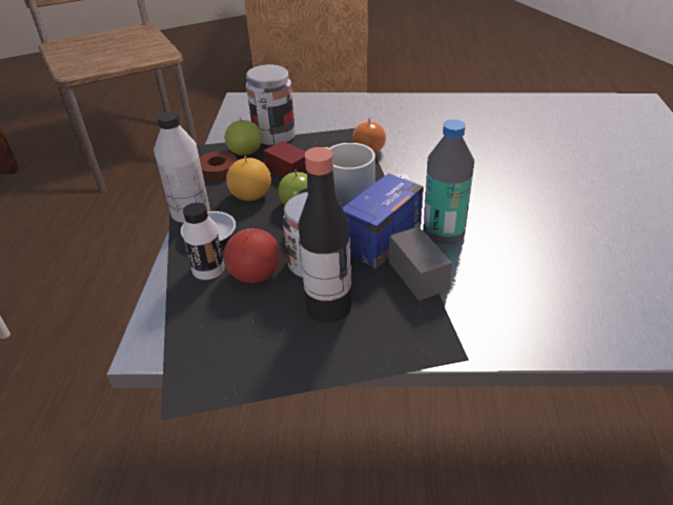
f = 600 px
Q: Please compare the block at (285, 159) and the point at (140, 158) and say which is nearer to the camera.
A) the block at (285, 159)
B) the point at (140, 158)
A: A
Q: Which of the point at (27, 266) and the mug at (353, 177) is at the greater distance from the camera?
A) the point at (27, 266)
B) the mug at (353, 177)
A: A
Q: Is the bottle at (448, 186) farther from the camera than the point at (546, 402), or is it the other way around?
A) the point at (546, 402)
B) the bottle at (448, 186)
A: A
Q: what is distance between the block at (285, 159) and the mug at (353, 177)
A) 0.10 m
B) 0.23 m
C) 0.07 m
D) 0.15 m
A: D
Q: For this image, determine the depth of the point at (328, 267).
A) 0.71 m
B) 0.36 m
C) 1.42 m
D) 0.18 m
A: A
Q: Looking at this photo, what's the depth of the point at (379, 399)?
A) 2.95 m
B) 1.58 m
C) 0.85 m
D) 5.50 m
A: B
